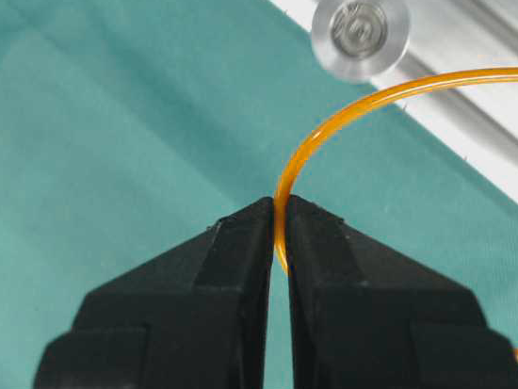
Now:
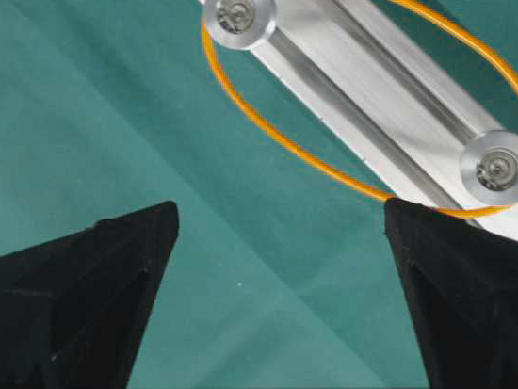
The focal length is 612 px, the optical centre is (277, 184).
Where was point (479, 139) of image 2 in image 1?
out of view
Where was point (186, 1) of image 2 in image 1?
[262, 14]
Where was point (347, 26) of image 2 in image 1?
[495, 32]
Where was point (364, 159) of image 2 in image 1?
out of view
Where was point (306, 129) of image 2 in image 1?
[433, 166]
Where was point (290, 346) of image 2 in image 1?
out of view
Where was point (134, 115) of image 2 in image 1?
[206, 162]
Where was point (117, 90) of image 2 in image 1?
[182, 133]
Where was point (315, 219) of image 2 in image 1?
[451, 280]
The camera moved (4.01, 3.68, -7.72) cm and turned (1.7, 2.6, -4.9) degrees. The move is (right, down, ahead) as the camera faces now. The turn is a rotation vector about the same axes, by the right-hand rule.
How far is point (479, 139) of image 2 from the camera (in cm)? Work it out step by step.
In image 1: out of view, so can't triangulate
Depth: about 26.2 cm
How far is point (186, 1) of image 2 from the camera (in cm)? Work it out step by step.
In image 1: (262, 14)
Lens distortion: small
Without the rotation = (262, 14) rotated by (-1.7, -2.6, 4.9) degrees = (248, 31)
Parallax in x = 248 - 186 = 62 px
Pixels from centre = 248 - 277 = -29 px
Depth = (focal length * move right - pixels from centre * move ahead) / parallax = (612 * 4.01 - (-29) * (-7.72)) / 62 = (2454.12 - 223.88) / 62 = 2230.24 / 62 = 36.0 cm
